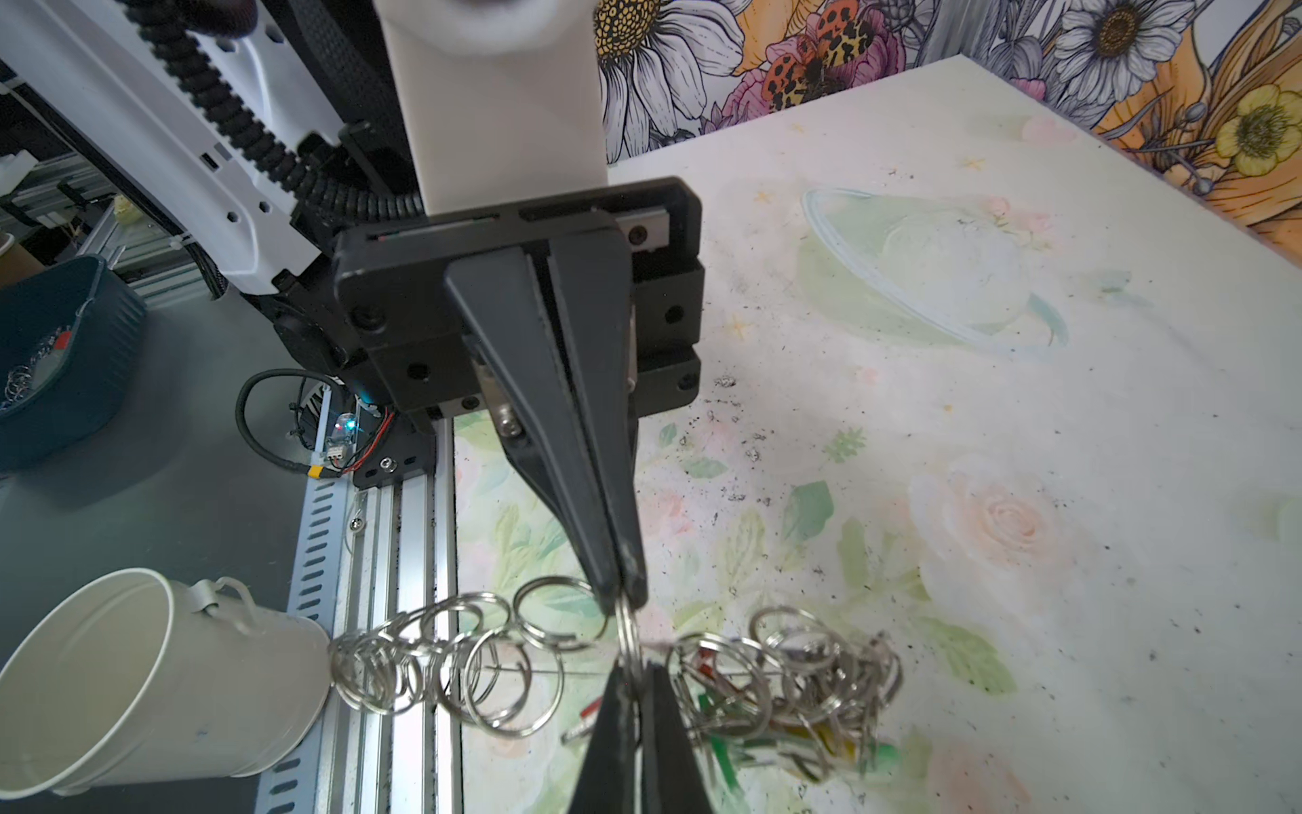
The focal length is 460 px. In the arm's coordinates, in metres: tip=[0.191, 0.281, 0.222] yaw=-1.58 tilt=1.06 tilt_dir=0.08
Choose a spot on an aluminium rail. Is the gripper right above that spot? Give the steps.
Aluminium rail: pixel (394, 536)
Going straight down, the gripper lands at: (690, 730)
Gap right in the picture ≈ -0.231 m
Gap up in the picture ≈ 0.130 m
Picture right, in the arm's axes = (cos(yaw), sin(yaw)) = (cos(-1.58), sin(-1.58)) = (-0.009, -1.000)
Picture up, in the arm's axes = (-sin(yaw), cos(yaw)) = (1.000, -0.009)
Move = gap right × picture right + gap up × picture up = -0.231 × (-0.009, -1.000) + 0.130 × (1.000, -0.009) = (0.132, 0.230) m
New position = tip + move = (0.191, 0.281) + (0.132, 0.230) = (0.323, 0.511) m
Distance to move = √(0.132² + 0.230²) = 0.265 m
Lined up (within 0.02 m)? 0.265 ≥ 0.02, so no
